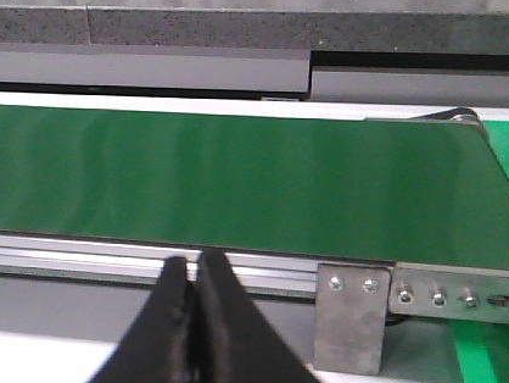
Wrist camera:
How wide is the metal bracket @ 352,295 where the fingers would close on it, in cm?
3.3 centimetres
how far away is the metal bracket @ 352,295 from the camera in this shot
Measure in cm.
29.4 centimetres
